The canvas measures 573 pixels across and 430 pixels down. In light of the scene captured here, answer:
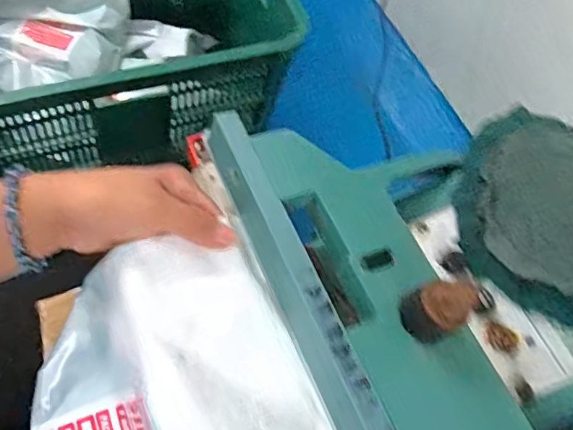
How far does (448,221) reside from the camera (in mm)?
434

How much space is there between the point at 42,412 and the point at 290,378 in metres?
0.172

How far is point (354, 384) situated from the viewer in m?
0.334

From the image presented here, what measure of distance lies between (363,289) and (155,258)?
13.6 cm

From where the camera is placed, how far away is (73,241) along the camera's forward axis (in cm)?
32.5

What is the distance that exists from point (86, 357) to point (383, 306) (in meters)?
0.202

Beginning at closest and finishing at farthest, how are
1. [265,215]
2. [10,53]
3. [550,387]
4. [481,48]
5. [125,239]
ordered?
[125,239]
[265,215]
[550,387]
[10,53]
[481,48]

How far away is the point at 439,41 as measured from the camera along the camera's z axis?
3.985 feet

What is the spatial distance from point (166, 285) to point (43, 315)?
8.76 inches

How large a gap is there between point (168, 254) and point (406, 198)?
208 mm

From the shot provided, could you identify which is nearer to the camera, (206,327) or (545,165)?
(206,327)

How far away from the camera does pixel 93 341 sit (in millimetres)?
364

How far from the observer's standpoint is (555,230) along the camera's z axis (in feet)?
1.355

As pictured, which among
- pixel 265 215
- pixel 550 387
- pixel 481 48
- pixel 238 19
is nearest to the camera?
pixel 265 215

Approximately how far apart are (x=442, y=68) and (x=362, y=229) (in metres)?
0.961

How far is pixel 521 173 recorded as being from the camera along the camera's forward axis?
1.394 ft

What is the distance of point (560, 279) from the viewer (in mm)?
405

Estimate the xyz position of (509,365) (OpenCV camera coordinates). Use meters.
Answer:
(0.144, 0.097, 0.410)

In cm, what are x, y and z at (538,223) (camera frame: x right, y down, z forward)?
(17.1, 0.2, 41.6)

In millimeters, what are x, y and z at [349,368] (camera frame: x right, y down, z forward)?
(32, 87, 336)

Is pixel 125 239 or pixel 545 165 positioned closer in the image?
pixel 125 239

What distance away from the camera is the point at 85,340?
36.5cm

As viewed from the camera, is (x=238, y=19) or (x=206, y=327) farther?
(x=238, y=19)
